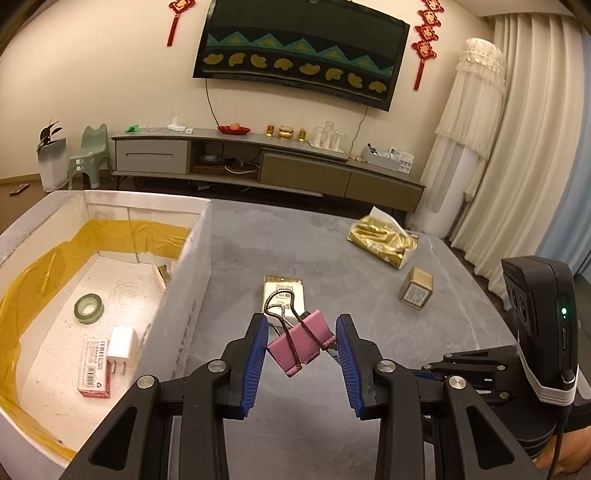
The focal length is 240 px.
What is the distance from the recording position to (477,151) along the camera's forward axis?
1288 mm

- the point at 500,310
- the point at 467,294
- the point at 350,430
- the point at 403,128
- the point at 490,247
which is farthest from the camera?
the point at 403,128

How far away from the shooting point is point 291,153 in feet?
4.770

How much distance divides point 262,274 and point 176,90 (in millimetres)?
1785

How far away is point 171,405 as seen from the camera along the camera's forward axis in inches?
2.30

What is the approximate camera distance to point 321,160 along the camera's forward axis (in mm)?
1478

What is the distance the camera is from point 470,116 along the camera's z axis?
1.207m

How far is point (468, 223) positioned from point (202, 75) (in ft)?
7.417

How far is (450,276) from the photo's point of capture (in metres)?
0.492

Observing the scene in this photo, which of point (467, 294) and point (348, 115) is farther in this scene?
point (348, 115)

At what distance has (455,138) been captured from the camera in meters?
1.327

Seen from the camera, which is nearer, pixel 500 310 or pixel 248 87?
pixel 500 310

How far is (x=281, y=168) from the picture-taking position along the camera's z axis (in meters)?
1.471

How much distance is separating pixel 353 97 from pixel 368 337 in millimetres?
1665

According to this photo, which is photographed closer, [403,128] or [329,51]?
[329,51]

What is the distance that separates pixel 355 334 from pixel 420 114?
2.108 metres

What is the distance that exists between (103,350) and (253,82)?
1.789m

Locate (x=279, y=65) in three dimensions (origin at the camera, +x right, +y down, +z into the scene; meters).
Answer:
(-0.112, -1.177, 1.321)

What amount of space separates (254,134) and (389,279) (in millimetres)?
1523

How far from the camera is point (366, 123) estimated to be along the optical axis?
65.68 inches

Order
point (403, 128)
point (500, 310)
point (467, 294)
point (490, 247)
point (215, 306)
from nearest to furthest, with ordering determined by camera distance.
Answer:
1. point (215, 306)
2. point (467, 294)
3. point (500, 310)
4. point (490, 247)
5. point (403, 128)

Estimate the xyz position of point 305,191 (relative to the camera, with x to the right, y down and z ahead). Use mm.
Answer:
(64, -316, 1567)

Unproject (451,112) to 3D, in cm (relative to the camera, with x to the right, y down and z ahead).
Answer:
(111.9, -95.6, 131.7)
